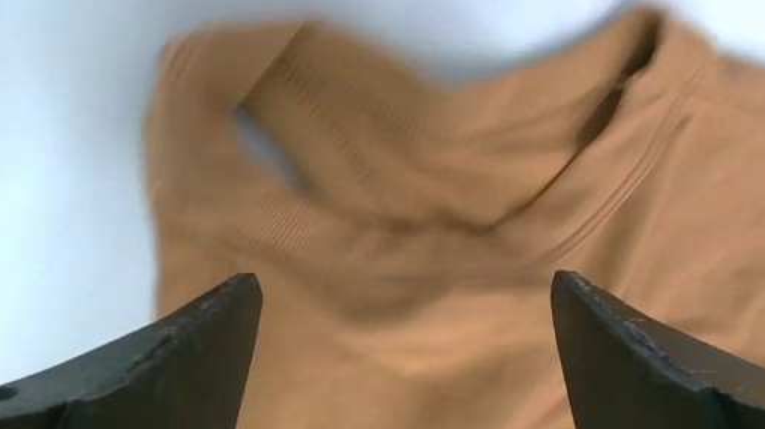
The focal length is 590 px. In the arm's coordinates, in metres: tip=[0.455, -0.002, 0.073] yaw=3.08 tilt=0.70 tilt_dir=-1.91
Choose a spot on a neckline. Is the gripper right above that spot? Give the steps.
Neckline: at (525, 176)
Spot straight below the gripper: (367, 234)
Gap right in the image: about 0.059 m
Gap up in the image: about 0.019 m
Image right, in the arm's axes = (cos(yaw), sin(yaw)) = (cos(3.08), sin(3.08)) = (-0.998, 0.062)
Image up, in the arm's axes = (-sin(yaw), cos(yaw)) = (-0.062, -0.998)
Move = gap right * image right + gap up * image up = 0.059 * (-0.998, 0.062) + 0.019 * (-0.062, -0.998) = (-0.060, -0.015) m
Goal = tip + move = (0.455, -0.002) + (-0.060, -0.015) = (0.395, -0.017) m
Length of the move = sqrt((-0.060)^2 + (-0.015)^2) = 0.062 m
Lined up (within 0.02 m)? 0.062 >= 0.02, so no
